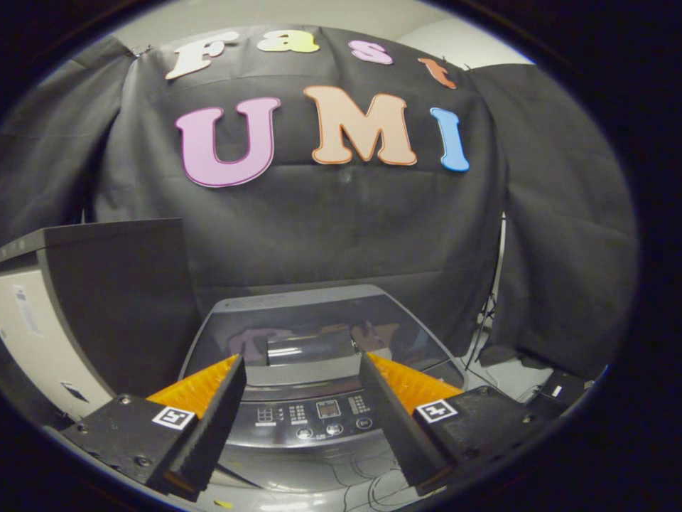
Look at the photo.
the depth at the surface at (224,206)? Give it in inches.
14.7 in
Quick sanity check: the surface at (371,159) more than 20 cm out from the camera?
yes
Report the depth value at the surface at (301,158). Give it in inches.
15.5 in
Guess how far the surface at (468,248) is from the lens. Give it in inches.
21.2 in
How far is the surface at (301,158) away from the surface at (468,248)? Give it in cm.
46.2 cm
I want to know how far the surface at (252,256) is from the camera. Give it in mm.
403 mm
